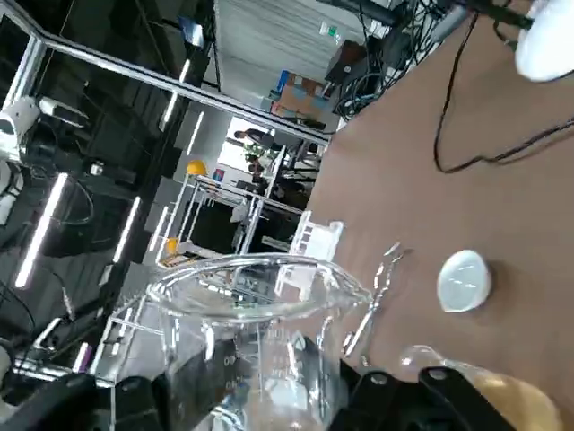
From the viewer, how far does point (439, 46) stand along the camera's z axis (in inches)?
27.29

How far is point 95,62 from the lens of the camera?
1.26 meters

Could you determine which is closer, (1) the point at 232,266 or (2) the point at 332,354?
(2) the point at 332,354

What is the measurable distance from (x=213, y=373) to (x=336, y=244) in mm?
779

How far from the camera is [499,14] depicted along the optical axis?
1.226 ft

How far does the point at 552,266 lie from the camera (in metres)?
0.29

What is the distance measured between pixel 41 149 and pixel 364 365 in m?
0.64

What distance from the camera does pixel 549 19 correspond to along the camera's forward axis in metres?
0.34

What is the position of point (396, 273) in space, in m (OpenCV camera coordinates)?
(0.169, 0.088, 0.540)

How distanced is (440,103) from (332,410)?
59.0cm

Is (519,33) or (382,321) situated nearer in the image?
(519,33)

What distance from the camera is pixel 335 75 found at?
1286 millimetres

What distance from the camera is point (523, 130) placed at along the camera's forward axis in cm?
38.0

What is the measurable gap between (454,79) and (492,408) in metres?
0.59

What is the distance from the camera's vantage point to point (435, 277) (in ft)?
1.46

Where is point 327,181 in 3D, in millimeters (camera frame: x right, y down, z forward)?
(135, -120, 1188)

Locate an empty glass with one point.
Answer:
[247,310]

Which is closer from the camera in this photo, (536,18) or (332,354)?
(332,354)
